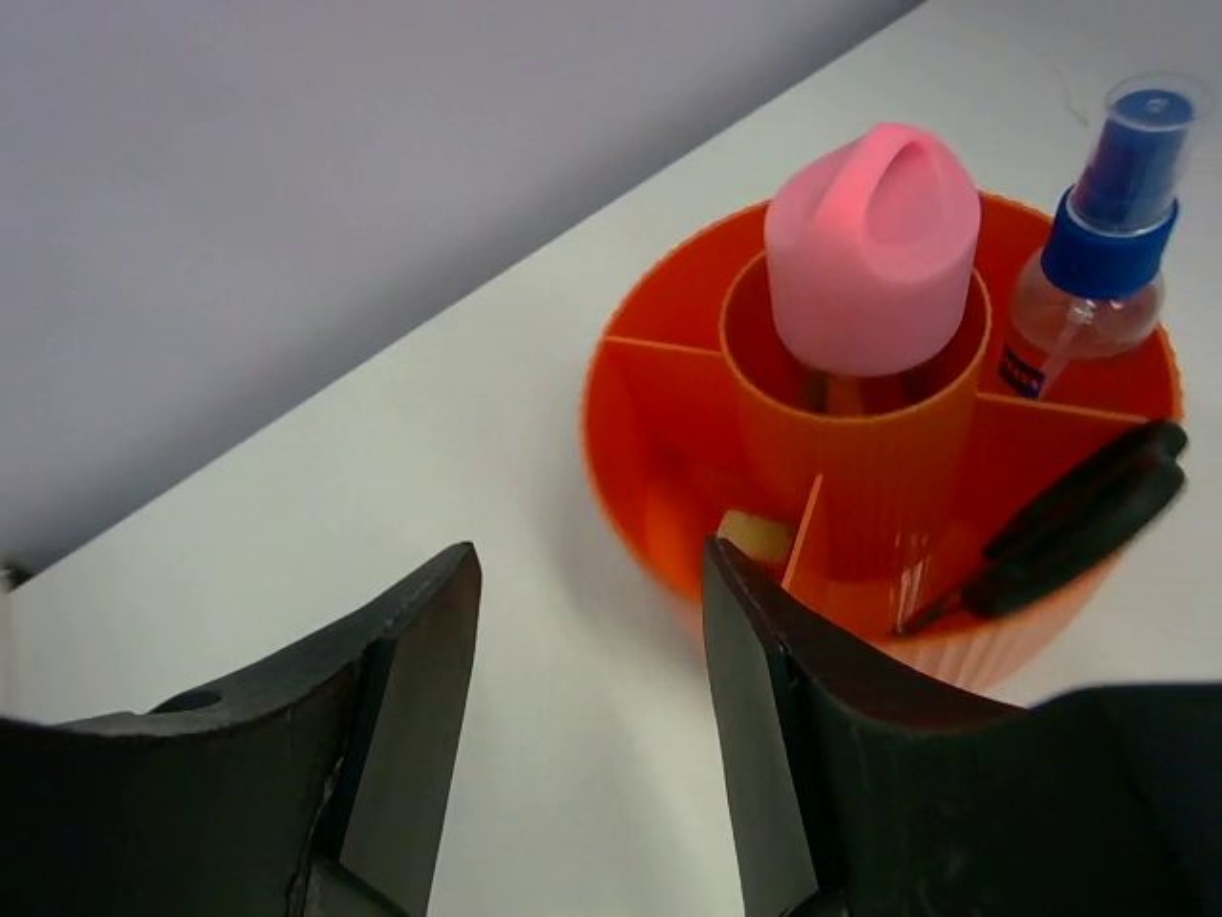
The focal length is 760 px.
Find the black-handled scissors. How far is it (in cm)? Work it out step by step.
Pixel: (1096, 507)
Endpoints: (957, 612), (1186, 440)
Size in pixels = sqrt((1186 - 957)**2 + (612 - 440)**2) = 286 px
True size ~ 5.9 cm
Distance = focal length * true size / size in pixels = 760 * 5.9 / 286 = 15.7 cm
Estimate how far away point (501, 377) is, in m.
0.357
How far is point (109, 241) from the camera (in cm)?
31.2
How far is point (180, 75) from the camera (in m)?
0.287
